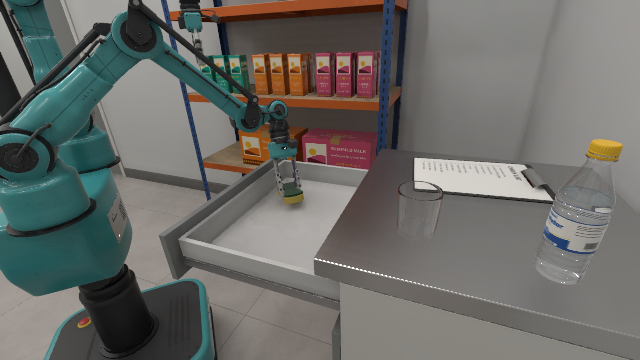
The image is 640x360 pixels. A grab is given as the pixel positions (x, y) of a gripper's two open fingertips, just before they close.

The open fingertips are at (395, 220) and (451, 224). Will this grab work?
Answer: No

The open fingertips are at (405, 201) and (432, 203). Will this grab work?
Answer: No

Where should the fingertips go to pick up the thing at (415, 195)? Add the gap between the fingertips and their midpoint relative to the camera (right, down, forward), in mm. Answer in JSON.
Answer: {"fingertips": [[394, 201], [444, 208]], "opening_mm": 90, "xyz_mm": [186, 46, 560]}

